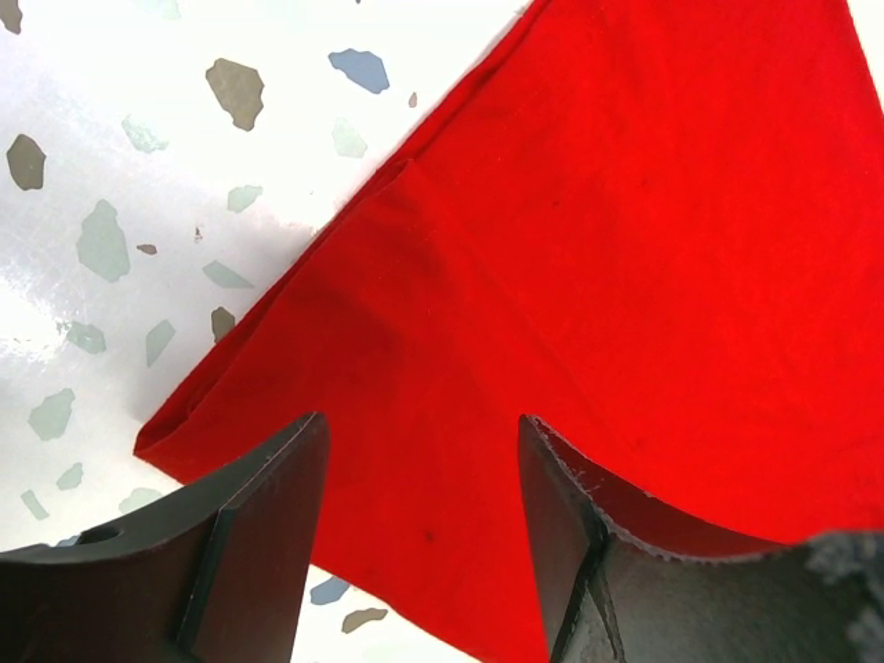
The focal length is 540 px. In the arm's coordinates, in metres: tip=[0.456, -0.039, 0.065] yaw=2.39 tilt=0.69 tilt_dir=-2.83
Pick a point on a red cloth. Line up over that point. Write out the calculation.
Red cloth: pixel (622, 245)
Spot straight below the gripper: (373, 371)
Offset right in the picture ≈ 0.108 m
Offset up in the picture ≈ 0.042 m
Picture right, in the arm's axes = (cos(yaw), sin(yaw)) = (cos(2.39), sin(2.39)) = (-0.731, 0.683)
Picture up, in the arm's axes = (-sin(yaw), cos(yaw)) = (-0.683, -0.731)
Move = offset right × picture right + offset up × picture up = 0.108 × (-0.731, 0.683) + 0.042 × (-0.683, -0.731) = (-0.108, 0.043) m
Target = tip + move = (0.456, -0.039) + (-0.108, 0.043) = (0.348, 0.004) m
Distance to move = √((-0.108)² + 0.043²) = 0.116 m
Lined up before the move (within 0.02 m)? 0.116 ≥ 0.02, so no
